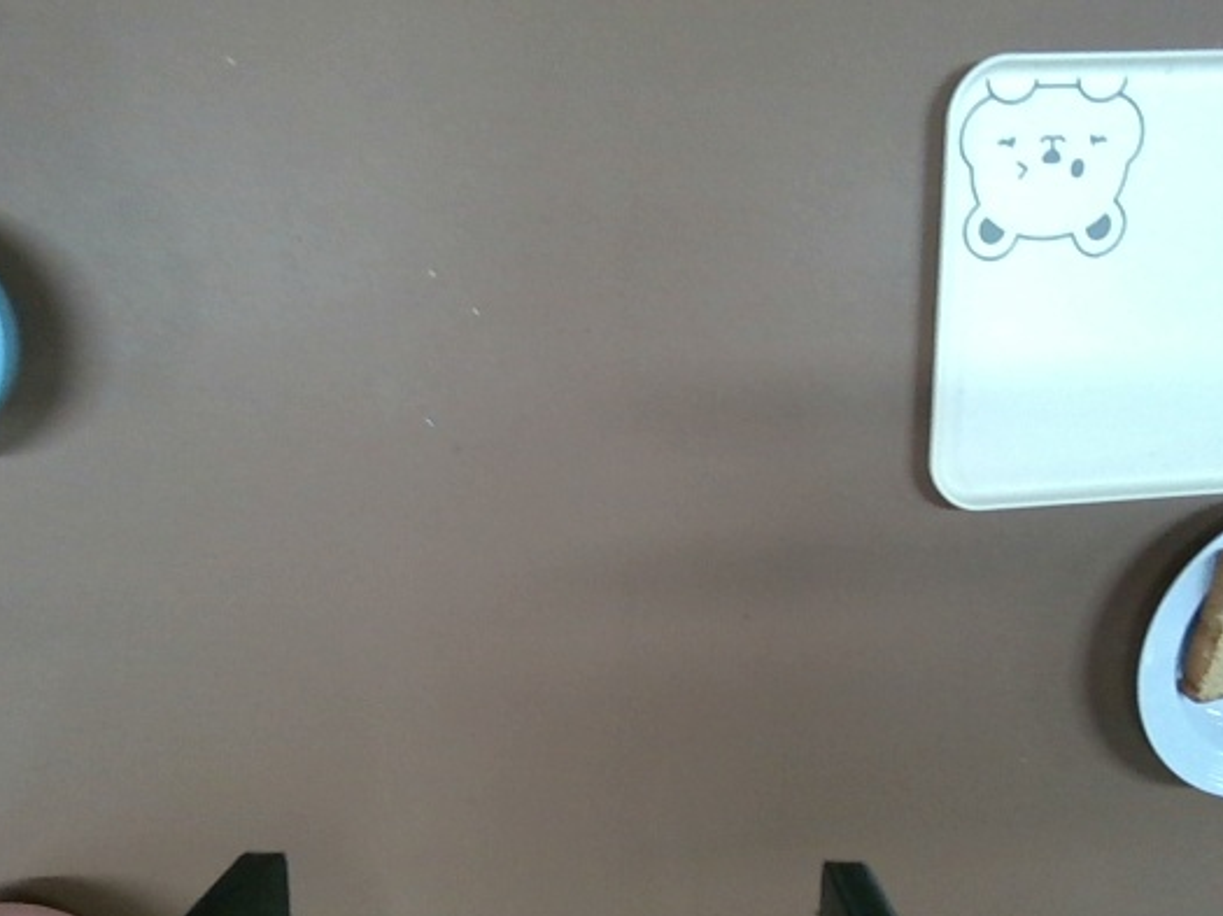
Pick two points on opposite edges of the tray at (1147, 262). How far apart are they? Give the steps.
Real size ≈ 26.9 cm
Opposite edges: (1140, 54), (1140, 497)
Apparent size = 497 - 54 = 443 px
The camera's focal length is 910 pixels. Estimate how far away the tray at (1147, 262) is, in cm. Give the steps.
Distance from the camera = focal length × real size / apparent size = 910 × 26.9 / 443 = 55.3 cm
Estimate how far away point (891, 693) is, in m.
0.62
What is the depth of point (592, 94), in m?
0.50
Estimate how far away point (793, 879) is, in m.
0.65
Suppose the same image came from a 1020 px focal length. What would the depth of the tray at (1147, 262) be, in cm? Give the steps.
Distance from the camera = focal length × real size / apparent size = 1020 × 26.9 / 443 = 61.9 cm
